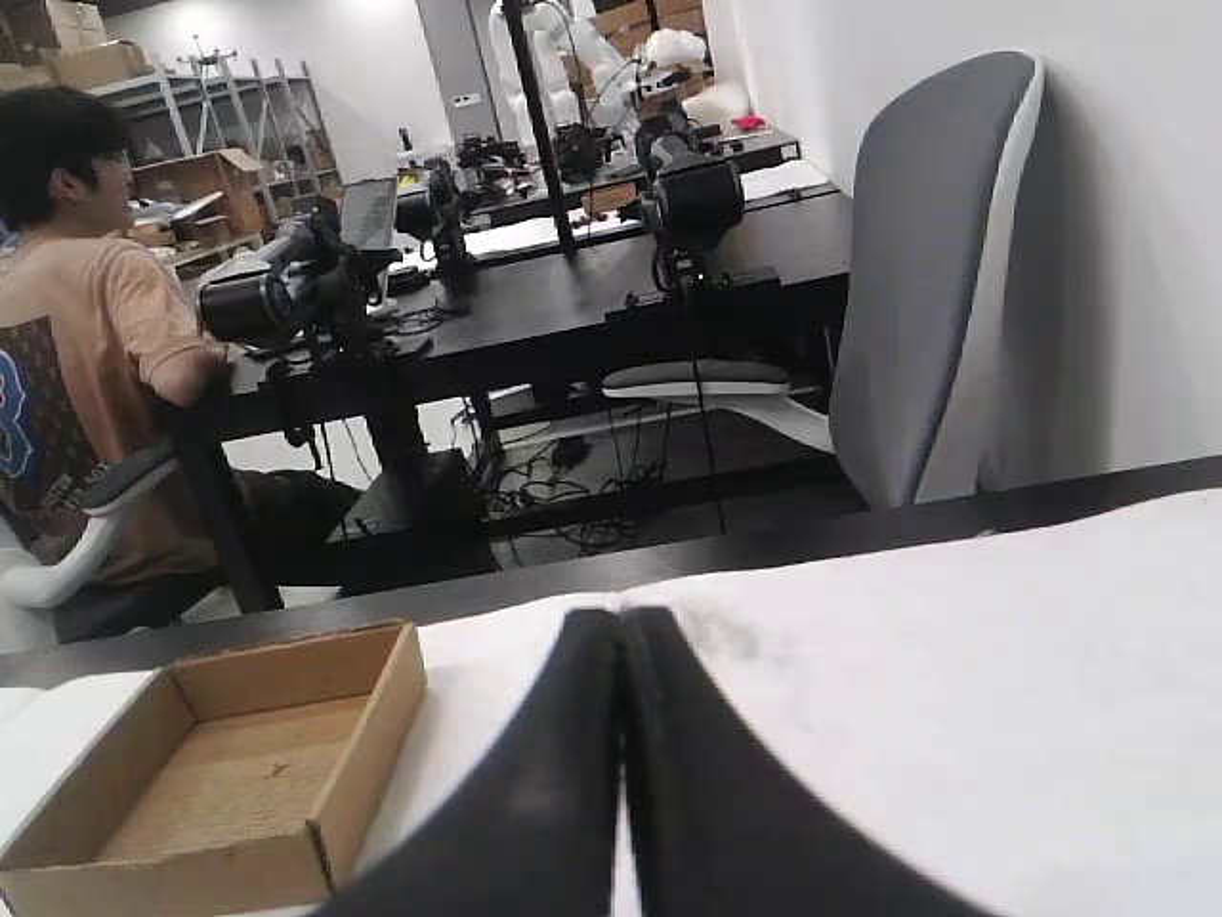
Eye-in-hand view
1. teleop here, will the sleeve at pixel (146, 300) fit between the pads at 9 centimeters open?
Nope.
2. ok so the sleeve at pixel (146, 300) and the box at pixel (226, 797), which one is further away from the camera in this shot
The sleeve.
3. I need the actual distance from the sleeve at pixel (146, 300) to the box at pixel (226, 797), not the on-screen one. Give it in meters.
Around 1.155 meters.
